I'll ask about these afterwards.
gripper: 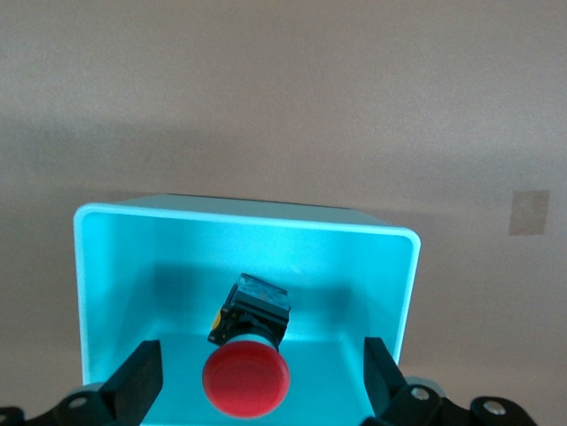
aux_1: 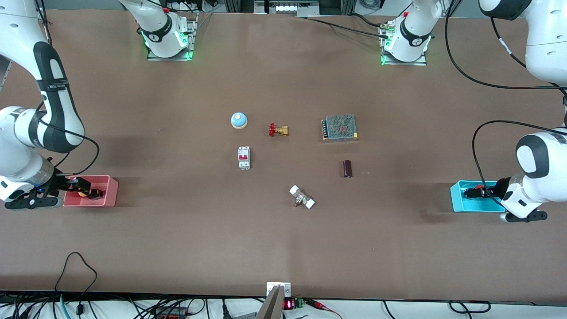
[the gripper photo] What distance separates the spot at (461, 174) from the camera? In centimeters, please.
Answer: 21.2 cm.
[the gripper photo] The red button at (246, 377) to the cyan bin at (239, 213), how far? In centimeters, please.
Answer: 7.1 cm.
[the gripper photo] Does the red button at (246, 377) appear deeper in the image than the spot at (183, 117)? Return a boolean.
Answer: False
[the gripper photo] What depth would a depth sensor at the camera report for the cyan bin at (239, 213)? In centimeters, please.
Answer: 15.1 cm.
